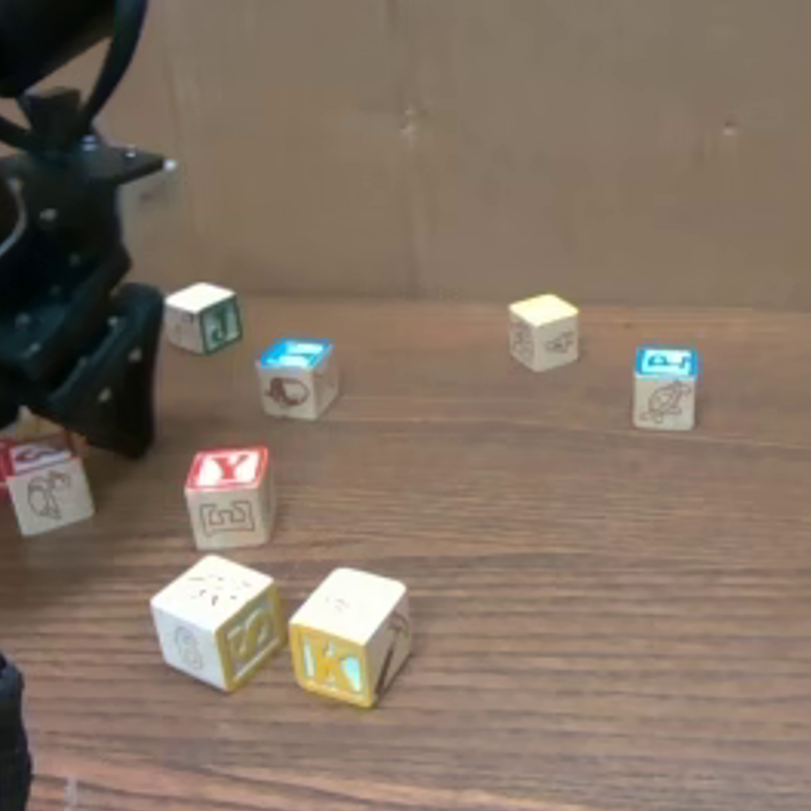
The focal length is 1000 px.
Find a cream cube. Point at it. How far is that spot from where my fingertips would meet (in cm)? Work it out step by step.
Where the fingertips would meet: pixel (545, 705), depth: about 9.5 cm
Cream cube: pixel (219, 606), depth: about 33.5 cm
Forward = object depth - fingertip depth = 33.5 - 9.5 = 24.0 cm
Right of the fingertips: about -11.0 cm
Down from the fingertips: about 5.5 cm
Total distance = sqrt(forward^2 + right^2 + down^2) = sqrt(24.0^2 + (-11.0)^2 + 5.5^2) = 27.0 cm
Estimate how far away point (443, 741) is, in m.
0.320
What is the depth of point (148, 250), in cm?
66.9
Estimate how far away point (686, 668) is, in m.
0.347
